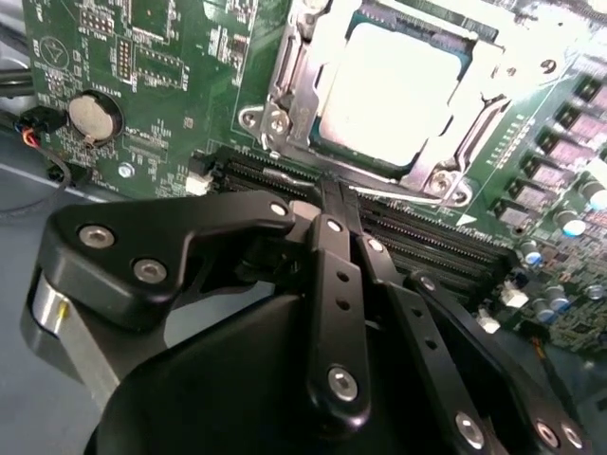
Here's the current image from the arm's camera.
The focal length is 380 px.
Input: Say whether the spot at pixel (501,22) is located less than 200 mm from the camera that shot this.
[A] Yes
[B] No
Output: [A]
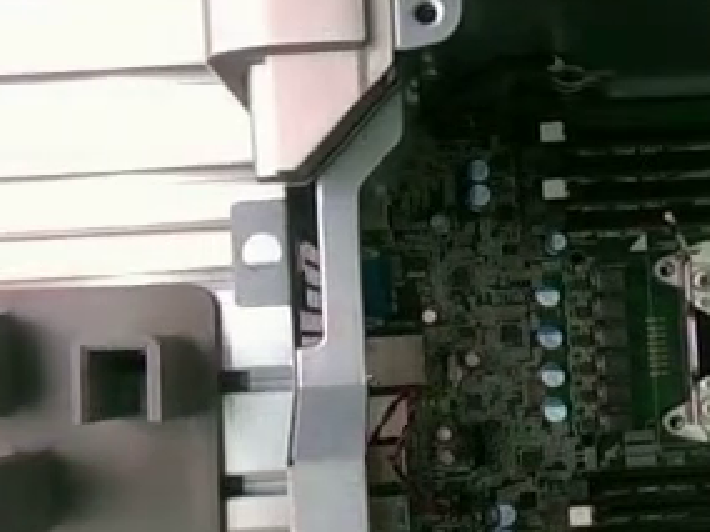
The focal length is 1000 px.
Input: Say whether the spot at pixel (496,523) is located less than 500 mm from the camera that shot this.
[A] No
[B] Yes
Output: [B]
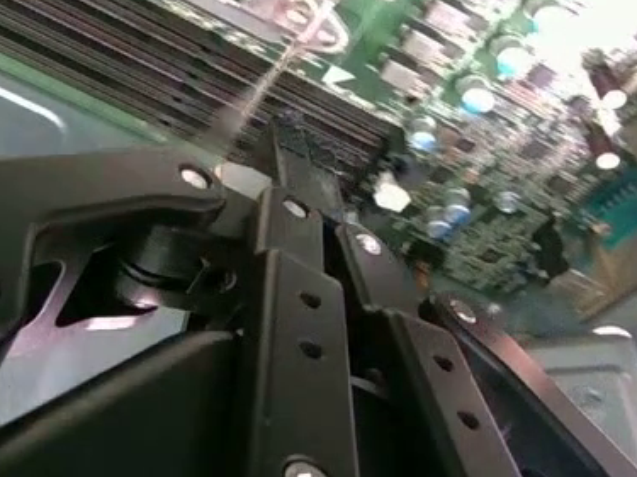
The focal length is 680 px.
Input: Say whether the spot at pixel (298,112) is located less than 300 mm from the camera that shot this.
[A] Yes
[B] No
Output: [A]
